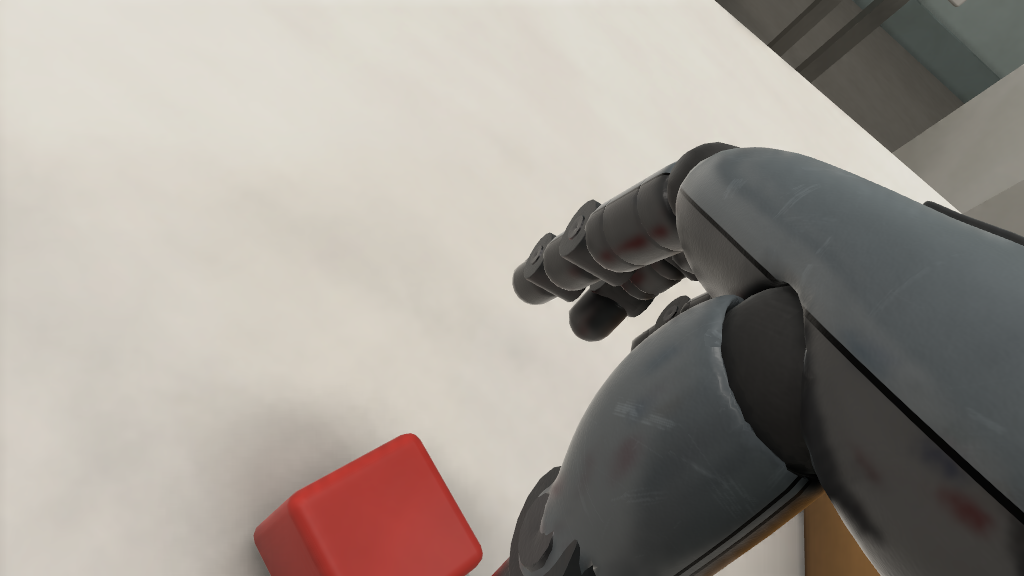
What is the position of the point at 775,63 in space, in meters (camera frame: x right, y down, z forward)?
(0.290, -0.247, 0.736)

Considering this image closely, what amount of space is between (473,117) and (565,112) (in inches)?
3.35

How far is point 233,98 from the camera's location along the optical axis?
31.9 cm

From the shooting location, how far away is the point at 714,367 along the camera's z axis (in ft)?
0.276

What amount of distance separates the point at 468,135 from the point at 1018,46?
18.897 ft

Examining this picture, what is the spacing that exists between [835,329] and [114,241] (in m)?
0.262

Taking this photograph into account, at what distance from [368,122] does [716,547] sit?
314 millimetres

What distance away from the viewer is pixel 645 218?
145 millimetres

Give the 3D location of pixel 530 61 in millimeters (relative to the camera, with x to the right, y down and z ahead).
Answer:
(13, -160, 473)

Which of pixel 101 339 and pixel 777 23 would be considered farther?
pixel 777 23

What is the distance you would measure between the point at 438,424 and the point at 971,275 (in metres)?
0.245

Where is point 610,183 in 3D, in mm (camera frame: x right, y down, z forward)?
(67, -71, 452)

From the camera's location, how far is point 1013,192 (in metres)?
2.063

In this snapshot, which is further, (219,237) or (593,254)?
(219,237)

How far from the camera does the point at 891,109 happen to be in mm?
3878

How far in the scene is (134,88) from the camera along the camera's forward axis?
0.961 feet

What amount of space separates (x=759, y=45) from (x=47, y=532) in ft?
2.484

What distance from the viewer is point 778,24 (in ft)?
11.631

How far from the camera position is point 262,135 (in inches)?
12.48

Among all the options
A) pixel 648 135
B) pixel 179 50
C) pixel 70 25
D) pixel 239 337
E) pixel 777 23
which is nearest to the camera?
pixel 239 337

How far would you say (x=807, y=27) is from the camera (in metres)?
2.765

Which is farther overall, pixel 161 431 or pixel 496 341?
pixel 496 341

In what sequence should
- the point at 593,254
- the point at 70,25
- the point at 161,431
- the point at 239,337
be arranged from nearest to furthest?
the point at 593,254, the point at 161,431, the point at 239,337, the point at 70,25
